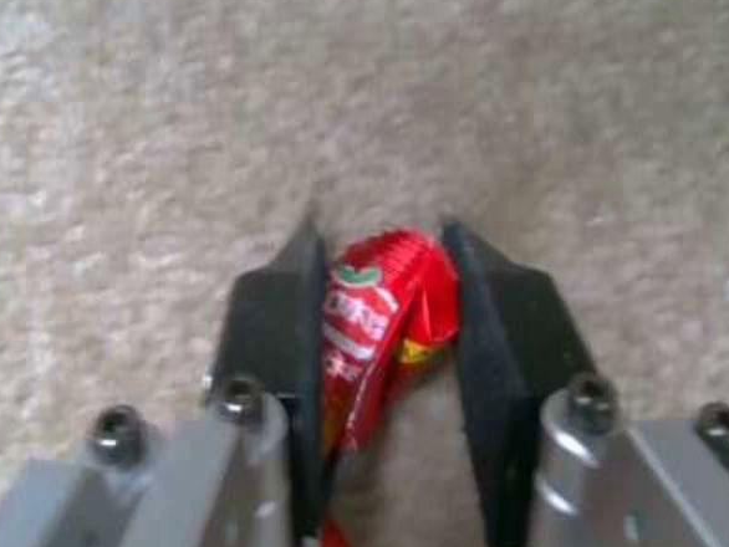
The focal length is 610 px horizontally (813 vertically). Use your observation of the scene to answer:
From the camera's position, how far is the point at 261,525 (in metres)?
0.082

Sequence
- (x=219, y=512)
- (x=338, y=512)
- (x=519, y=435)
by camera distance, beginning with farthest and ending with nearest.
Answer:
1. (x=338, y=512)
2. (x=519, y=435)
3. (x=219, y=512)

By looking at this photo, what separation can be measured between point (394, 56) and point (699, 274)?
0.238 ft

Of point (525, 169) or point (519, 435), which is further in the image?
point (525, 169)

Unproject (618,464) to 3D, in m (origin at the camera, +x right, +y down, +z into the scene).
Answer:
(0.032, 0.018, 0.079)

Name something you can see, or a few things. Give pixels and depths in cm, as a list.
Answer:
- half-hidden red wrapper (376, 321): 10.8 cm

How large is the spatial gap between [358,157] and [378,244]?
0.020m

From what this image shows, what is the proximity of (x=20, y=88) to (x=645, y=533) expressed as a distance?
13.8cm

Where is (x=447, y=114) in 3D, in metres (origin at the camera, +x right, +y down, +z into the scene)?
(0.018, -0.026, 0.132)

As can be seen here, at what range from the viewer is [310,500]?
90mm

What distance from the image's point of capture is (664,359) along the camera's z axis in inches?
4.97

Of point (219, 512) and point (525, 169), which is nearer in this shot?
point (219, 512)

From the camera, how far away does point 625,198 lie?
13.0 cm

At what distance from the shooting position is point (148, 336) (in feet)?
0.414

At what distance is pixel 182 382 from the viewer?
0.410ft

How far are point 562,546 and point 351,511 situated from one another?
0.155 ft

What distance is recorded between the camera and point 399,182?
13.0cm

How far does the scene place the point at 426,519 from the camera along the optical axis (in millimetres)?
122
